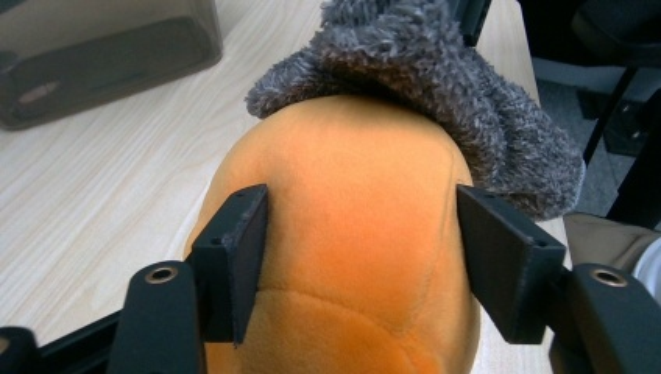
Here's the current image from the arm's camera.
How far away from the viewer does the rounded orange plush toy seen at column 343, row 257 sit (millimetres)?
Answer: I'd estimate 82 millimetres.
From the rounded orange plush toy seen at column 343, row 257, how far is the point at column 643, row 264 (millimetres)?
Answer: My estimate is 353 millimetres.
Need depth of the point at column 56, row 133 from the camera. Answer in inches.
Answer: Approximately 10.5 inches.
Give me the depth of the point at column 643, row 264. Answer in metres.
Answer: Approximately 0.298 metres.
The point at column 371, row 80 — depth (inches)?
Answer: Depth: 4.7 inches.
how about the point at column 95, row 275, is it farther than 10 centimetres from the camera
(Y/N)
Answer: Y
